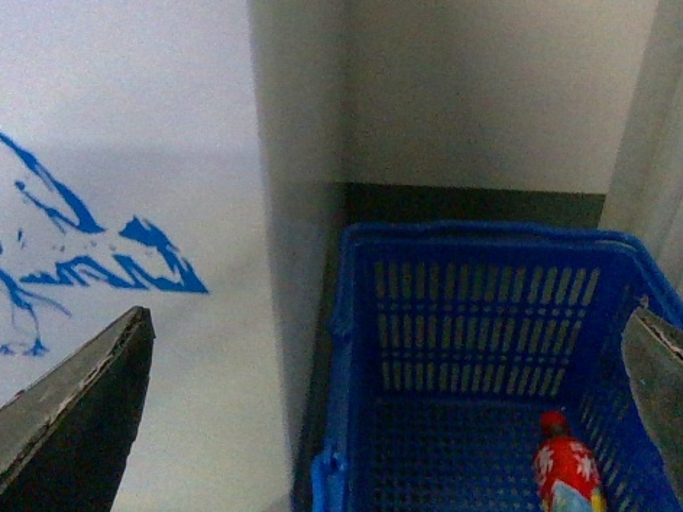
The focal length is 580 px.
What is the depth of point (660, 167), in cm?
72.1
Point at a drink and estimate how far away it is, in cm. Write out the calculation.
Pixel: (570, 483)
Opposite edges: (539, 489), (597, 471)
Span in the image = √((597 − 539)² + (489 − 471)²) = 61 px
Real span ≈ 6.4 cm
Distance = focal length × real span / span in the image = 580 × 6.4 / 61 = 60.9 cm
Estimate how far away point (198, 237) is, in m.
0.33
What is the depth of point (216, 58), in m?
0.27
